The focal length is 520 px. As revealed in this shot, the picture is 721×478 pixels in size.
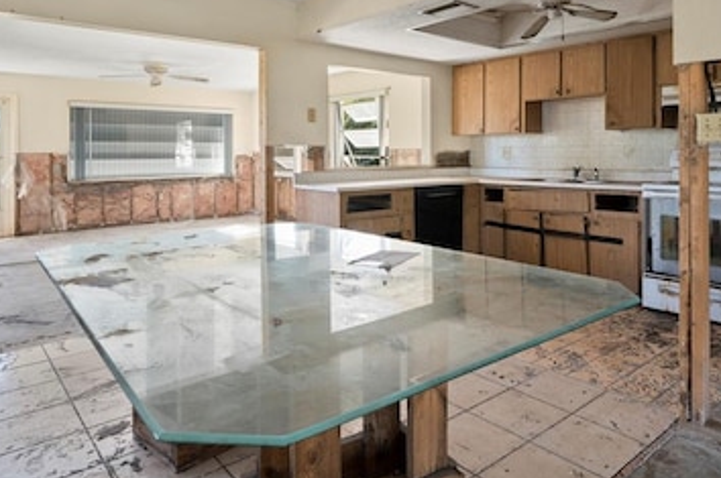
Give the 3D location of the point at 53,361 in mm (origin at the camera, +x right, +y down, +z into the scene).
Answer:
(-1740, 664, 3195)

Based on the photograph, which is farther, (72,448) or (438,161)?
(438,161)

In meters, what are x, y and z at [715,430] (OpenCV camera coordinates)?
(1.47, 0.77, 2.16)

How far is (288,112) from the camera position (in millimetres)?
4316

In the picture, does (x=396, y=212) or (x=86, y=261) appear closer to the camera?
(x=86, y=261)

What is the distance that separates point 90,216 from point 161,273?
22.6 feet

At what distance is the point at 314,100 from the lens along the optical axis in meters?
4.45

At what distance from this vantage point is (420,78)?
5418 millimetres

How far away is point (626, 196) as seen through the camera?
3.82 meters

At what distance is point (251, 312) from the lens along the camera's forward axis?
149 cm

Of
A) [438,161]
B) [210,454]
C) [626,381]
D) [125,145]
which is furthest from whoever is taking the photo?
[125,145]

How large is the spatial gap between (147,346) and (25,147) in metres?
7.68

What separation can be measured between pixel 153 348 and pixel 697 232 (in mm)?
2045

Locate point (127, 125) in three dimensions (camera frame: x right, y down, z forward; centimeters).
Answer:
(-368, -187, 828)

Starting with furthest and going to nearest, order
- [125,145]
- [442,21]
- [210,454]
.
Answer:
[125,145] → [442,21] → [210,454]

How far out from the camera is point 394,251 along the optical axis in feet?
7.37

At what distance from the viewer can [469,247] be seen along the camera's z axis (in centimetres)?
511

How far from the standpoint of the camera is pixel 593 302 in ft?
4.81

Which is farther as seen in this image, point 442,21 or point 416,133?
point 416,133

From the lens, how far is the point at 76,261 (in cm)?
219

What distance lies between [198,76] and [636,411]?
22.8 feet

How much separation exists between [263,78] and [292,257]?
2.48 metres

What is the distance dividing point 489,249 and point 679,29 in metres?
3.17
